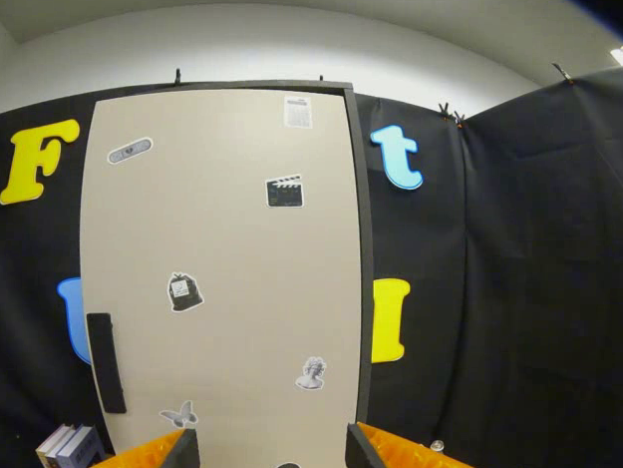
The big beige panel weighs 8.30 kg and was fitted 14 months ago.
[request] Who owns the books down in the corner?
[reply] The photo doesn't show who owns the books, so I can't tell.
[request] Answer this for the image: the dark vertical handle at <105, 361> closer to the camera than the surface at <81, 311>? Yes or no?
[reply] Yes.
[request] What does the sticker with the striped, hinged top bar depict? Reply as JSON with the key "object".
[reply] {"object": "film clapperboard"}
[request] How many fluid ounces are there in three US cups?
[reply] Three US cups hold 24 US fluid ounces.
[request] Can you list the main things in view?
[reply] Beige panel, stickers, black handle, colourful letters, books, black cloth, orange gripper fingers
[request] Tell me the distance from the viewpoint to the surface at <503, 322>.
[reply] Approximately 32.4 in.
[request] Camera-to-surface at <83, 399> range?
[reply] Approximately 24.0 in.
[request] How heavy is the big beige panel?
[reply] The big beige panel weighs 8.30 kg.
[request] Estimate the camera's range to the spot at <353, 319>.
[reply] Approximately 13.9 in.
